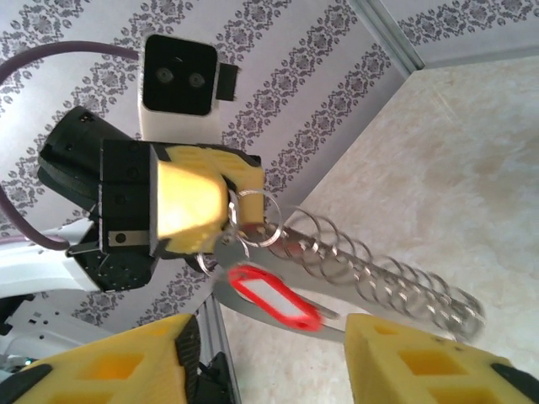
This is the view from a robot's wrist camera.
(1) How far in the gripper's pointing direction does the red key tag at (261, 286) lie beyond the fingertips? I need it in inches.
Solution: ~1.4 inches.
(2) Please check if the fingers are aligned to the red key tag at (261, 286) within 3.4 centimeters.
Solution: Yes.
